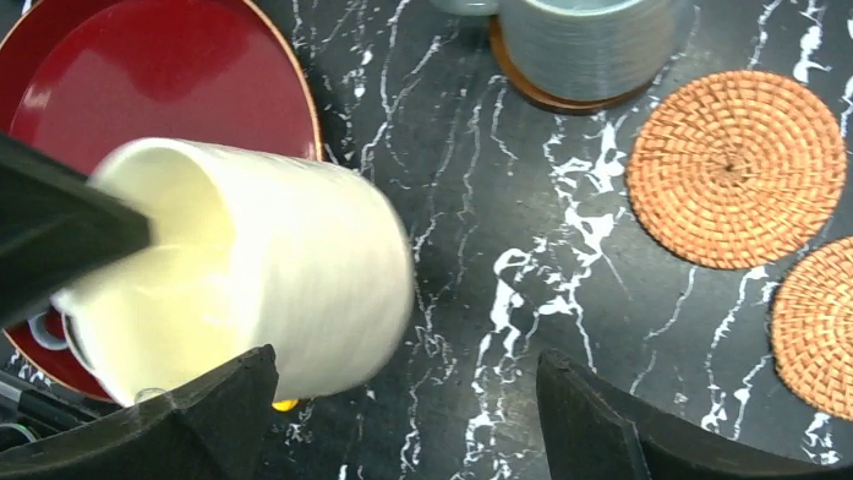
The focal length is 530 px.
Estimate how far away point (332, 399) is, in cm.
35.6
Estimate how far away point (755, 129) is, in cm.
28.2
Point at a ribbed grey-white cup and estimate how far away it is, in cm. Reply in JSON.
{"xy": [589, 45], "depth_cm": 23.5}
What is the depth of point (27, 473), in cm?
6.1
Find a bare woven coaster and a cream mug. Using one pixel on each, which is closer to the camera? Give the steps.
Bare woven coaster: at (736, 174), depth: about 28.6 cm
Cream mug: at (274, 266), depth: about 15.4 cm
Comparison: 15.4 < 28.6
Answer: cream mug
